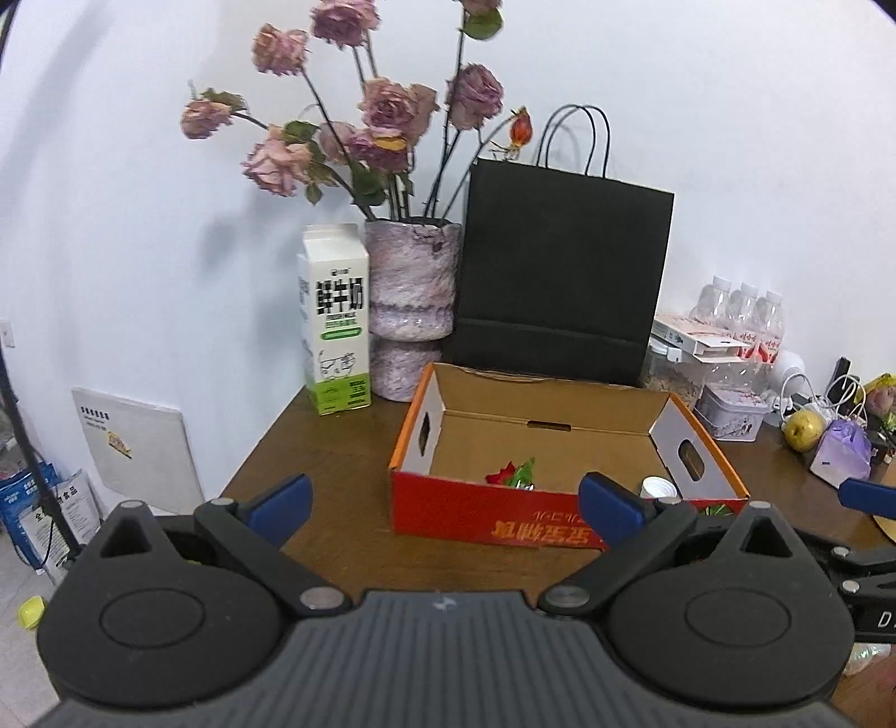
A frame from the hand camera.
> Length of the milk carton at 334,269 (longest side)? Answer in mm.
It measures roughly 234 millimeters.
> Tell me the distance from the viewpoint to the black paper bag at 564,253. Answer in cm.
It's 48.0 centimeters away.
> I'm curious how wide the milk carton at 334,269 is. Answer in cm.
Around 8.0 centimeters, I'd say.
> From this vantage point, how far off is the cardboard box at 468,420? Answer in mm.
Estimated at 536 millimeters.
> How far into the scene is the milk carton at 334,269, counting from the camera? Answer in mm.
Maybe 455 millimeters.
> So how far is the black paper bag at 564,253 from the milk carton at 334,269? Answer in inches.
Around 10.7 inches.
